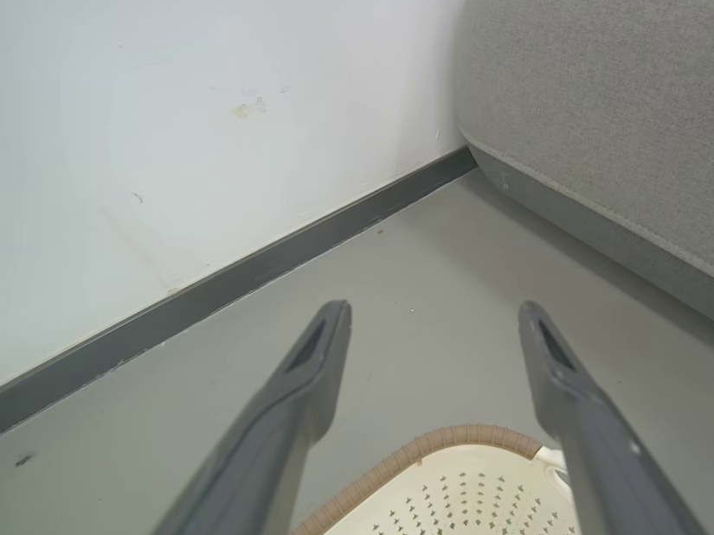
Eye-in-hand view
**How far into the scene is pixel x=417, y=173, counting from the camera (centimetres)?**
Approximately 63.2cm.

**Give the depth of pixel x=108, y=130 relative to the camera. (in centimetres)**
40.2cm, roughly.

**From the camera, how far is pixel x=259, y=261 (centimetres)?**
Around 56.2cm.

